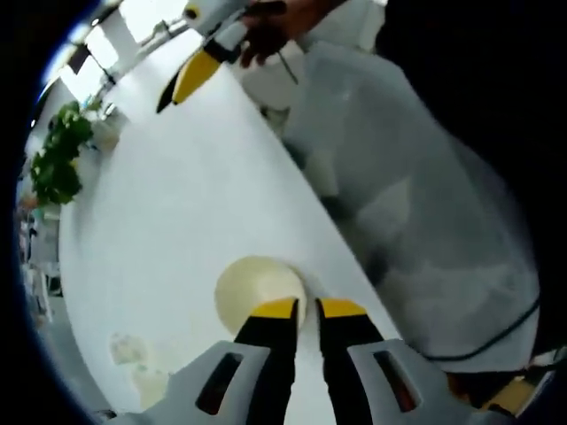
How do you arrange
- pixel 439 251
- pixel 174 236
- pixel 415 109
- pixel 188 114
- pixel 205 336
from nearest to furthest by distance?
pixel 415 109 → pixel 439 251 → pixel 205 336 → pixel 174 236 → pixel 188 114

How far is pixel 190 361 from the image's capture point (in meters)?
0.189

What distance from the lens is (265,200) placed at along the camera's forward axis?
9.67 inches

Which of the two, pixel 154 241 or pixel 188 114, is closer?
pixel 154 241

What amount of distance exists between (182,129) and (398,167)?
387 mm

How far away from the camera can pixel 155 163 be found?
0.926ft

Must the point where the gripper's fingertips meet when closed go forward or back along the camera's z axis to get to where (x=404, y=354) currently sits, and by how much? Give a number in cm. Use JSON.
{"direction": "back", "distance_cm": 7.1}

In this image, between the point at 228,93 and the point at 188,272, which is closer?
the point at 188,272

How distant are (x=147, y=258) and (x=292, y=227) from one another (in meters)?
0.258

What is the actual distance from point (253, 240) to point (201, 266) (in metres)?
0.087

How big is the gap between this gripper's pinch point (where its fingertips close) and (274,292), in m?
0.022

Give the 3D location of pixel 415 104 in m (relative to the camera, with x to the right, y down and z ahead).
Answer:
(0.095, -0.096, 0.119)

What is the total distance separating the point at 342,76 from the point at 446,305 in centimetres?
26.9

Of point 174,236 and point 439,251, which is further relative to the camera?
point 174,236

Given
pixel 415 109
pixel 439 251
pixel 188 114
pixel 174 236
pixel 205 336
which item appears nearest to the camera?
pixel 415 109

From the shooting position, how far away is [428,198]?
0.483 ft

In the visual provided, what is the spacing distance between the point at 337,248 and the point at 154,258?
0.287 metres

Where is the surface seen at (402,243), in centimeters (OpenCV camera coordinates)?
(10.8, 2.7, 18.5)

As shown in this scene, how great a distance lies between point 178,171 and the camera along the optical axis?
27.0cm

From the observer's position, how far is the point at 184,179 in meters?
0.265

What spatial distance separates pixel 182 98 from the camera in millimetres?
98

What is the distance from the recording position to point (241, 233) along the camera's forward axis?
23.6 centimetres

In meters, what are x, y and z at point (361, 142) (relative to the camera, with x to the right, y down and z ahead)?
(0.062, -0.079, 0.182)

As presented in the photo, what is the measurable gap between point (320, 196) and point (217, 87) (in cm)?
35.7

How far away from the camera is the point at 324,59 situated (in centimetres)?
15.4

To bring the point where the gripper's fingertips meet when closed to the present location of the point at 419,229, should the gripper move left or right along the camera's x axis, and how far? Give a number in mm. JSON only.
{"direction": "right", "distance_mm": 119}

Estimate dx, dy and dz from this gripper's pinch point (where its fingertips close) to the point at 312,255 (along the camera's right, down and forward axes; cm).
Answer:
(1.3, -0.6, 10.0)
